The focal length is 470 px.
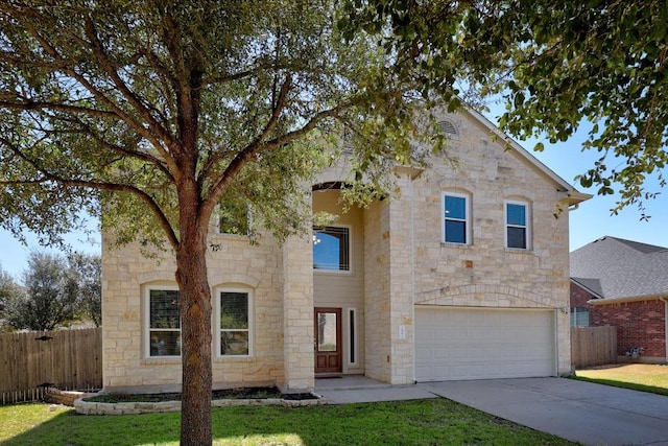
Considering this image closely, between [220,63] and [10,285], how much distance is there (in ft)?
62.6

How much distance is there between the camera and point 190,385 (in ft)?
18.9

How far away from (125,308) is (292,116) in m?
7.17

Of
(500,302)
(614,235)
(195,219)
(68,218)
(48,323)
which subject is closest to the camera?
(195,219)

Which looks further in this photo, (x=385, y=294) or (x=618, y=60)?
(x=385, y=294)

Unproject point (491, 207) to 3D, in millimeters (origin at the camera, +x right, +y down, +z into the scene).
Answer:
(4929, -491, 14773)

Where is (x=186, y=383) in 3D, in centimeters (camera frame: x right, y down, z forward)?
(-182, 198, 579)

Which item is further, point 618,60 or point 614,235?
point 614,235

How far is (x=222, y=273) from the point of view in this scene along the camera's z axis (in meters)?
12.2

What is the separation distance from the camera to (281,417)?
896 centimetres

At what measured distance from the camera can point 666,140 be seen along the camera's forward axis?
22.3 feet

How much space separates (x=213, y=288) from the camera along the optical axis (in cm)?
1223

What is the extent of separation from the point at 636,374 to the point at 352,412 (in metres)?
11.8

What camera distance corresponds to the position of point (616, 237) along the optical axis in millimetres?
26016

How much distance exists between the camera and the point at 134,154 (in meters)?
6.44

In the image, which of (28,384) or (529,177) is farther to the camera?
(529,177)

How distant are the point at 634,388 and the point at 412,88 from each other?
11786mm

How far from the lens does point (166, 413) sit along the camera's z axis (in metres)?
9.23

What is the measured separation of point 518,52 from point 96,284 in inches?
786

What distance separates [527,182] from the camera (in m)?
15.4

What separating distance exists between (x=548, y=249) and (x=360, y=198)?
9.70 meters

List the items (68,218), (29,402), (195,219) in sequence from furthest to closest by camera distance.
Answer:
(29,402), (68,218), (195,219)

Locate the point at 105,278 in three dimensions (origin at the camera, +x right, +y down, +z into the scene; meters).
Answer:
(-5.50, 1.33, 11.35)
